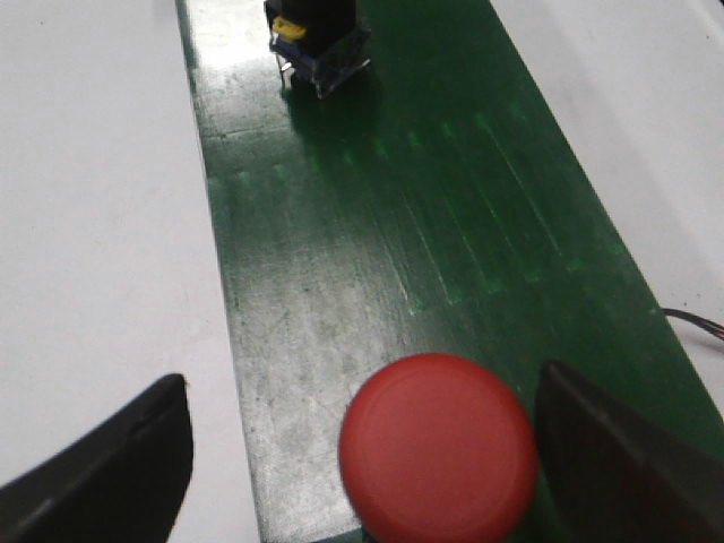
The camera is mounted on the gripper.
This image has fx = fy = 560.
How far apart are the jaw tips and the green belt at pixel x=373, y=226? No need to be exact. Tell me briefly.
The fingertips are 0.11 m from the green belt at pixel x=373, y=226.
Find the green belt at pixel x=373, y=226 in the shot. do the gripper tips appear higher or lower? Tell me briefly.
In the shot, the gripper tips appear lower than the green belt at pixel x=373, y=226.
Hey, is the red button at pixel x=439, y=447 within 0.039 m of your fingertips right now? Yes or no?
Yes.
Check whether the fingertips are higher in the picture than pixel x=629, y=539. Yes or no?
Yes.
